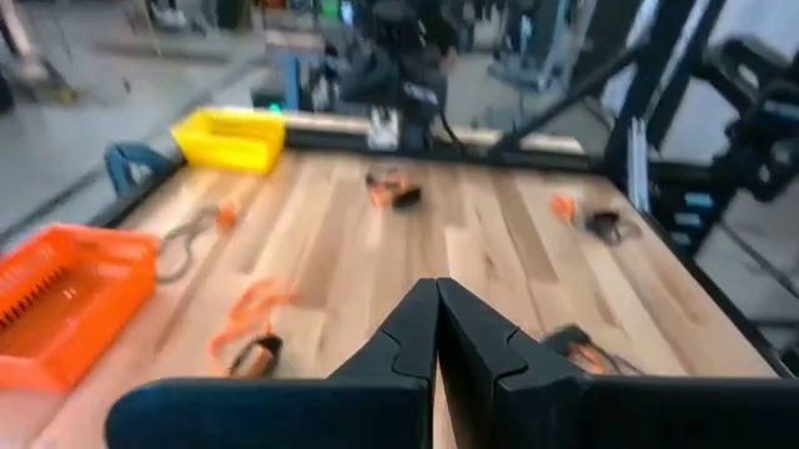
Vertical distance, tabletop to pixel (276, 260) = 0.0 centimeters
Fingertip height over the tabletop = 22.8 centimeters
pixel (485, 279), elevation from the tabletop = 0.0 centimeters
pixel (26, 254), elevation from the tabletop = 4.9 centimeters
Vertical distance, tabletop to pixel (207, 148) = 3.6 centimeters
